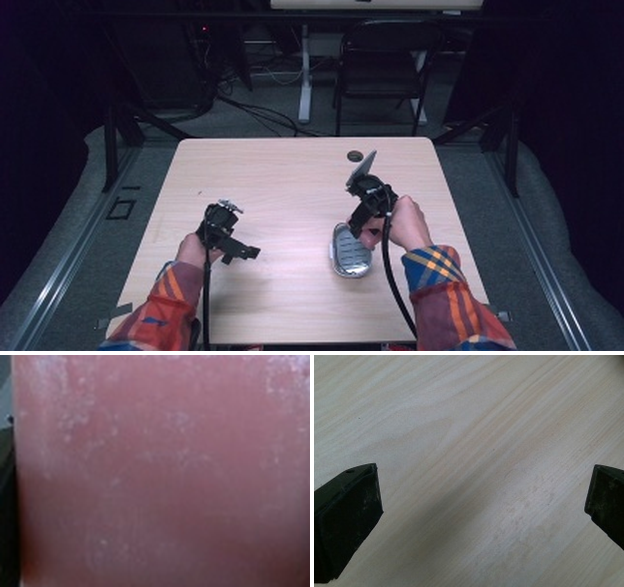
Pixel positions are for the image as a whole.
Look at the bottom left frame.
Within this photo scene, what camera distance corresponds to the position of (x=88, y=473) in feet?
0.246

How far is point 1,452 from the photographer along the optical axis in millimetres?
86

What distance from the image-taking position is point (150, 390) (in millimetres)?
71

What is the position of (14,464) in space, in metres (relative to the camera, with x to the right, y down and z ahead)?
(-0.024, -0.001, 0.083)

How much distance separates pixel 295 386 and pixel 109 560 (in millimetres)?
38

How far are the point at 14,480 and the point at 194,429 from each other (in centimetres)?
3.1

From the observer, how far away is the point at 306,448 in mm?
75

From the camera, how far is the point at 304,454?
75mm

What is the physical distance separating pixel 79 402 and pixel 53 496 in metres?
0.015

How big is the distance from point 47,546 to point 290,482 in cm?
3.9

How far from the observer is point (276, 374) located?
0.071 metres

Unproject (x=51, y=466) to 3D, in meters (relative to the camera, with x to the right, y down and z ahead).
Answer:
(-0.016, -0.001, 0.075)

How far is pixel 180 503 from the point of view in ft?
0.250

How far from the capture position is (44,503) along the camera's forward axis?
7.7 cm

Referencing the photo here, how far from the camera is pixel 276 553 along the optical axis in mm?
79

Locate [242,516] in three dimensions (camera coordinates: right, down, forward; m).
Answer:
(0.013, 0.007, 0.077)

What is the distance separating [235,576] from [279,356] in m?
0.034

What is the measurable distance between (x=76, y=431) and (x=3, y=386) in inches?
4.36
